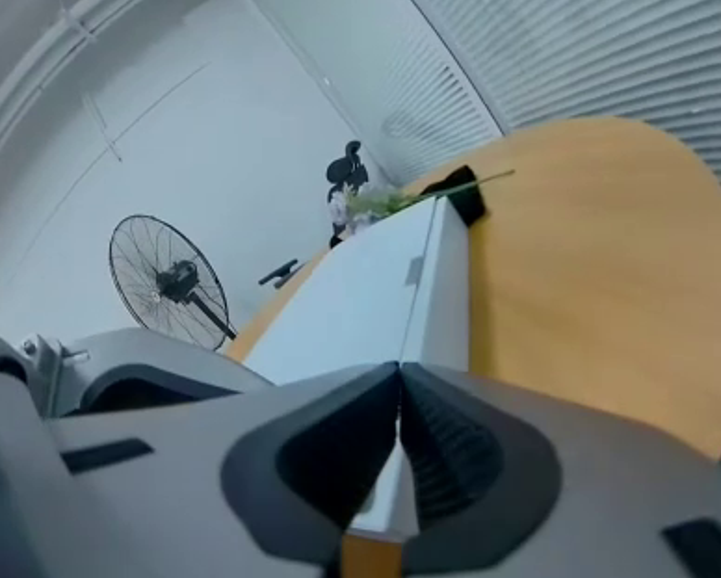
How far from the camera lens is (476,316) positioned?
0.726ft

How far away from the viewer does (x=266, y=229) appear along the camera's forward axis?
1754 mm

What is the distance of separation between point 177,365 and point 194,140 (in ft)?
6.595

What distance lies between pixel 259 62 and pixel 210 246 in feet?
4.092

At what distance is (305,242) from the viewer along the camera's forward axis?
179.5 centimetres

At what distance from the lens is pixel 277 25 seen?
4.090 feet

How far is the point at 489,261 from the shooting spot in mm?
262

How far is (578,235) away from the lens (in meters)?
0.189

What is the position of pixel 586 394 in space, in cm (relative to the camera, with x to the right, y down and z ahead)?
(11.1, 6.1, 11.7)

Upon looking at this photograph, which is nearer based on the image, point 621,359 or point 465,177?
point 621,359

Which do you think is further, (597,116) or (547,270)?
(597,116)

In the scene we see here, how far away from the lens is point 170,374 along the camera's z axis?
11.3cm

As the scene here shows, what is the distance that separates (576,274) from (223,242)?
75.79 inches

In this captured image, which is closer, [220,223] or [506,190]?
[506,190]

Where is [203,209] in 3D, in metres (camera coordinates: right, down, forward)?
(-1.035, -0.475, 1.686)

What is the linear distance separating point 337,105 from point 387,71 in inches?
30.65

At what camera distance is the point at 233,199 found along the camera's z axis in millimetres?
1684
